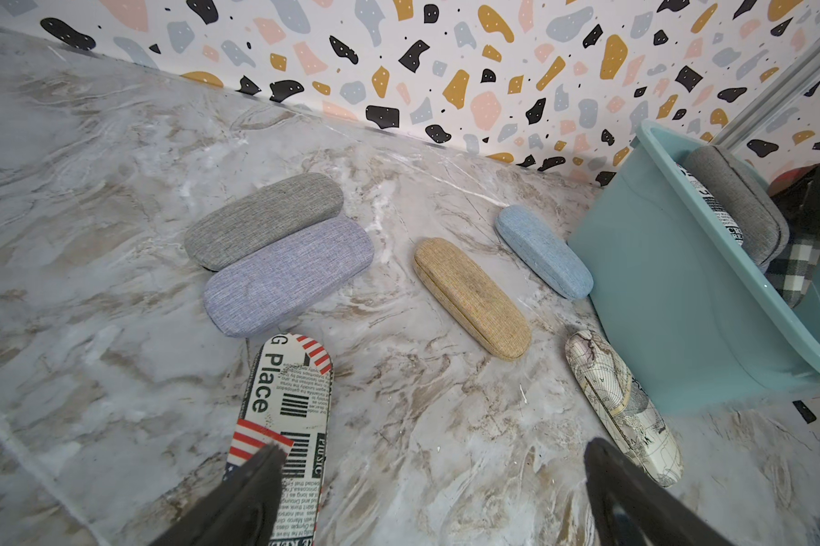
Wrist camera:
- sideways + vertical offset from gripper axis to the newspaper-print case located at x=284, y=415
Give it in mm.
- left by 104 mm and down by 87 mm
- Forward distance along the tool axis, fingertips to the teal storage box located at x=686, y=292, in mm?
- around 208 mm
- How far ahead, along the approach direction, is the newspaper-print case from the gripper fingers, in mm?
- around 91 mm
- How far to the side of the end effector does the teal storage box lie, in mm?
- right by 255 mm
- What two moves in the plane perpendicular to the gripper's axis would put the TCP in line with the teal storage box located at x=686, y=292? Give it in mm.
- right by 255 mm and down by 58 mm
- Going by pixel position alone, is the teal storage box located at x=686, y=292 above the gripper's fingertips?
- yes
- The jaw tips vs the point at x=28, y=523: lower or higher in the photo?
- higher
